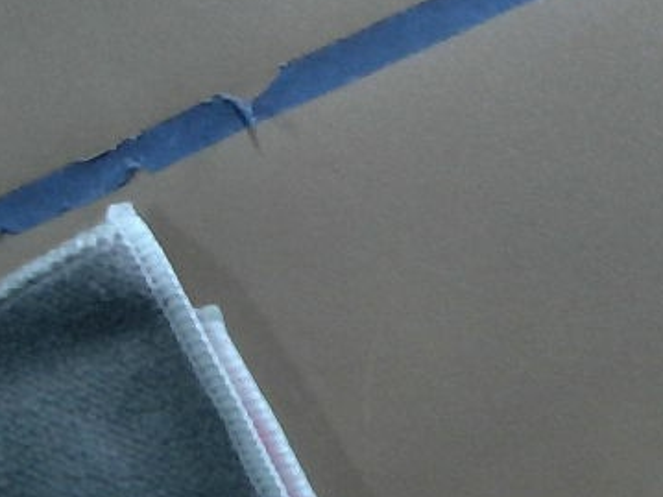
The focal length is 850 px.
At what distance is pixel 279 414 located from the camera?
188 mm

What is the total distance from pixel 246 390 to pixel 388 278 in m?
0.039

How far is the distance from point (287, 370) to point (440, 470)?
38mm

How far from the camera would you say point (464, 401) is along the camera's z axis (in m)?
0.182

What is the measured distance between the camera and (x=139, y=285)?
18.3cm

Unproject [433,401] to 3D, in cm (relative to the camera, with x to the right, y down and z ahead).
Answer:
(2.1, 3.2, 18.3)

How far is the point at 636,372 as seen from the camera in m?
0.177

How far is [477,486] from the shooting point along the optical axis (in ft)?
0.594

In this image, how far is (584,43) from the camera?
7.12 inches

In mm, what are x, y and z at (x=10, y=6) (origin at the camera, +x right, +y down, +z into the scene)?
(-77, -58, 200)

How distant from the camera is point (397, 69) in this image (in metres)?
0.186

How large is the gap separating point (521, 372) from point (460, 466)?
2.3 cm

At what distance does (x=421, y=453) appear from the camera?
183 mm

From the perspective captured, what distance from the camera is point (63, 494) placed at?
0.188 meters

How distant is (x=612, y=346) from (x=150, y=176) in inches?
4.19

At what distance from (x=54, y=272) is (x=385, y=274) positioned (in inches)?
2.84

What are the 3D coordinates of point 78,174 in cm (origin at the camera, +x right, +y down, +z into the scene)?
(-5.8, -1.7, 19.5)

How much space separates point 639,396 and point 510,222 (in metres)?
0.044
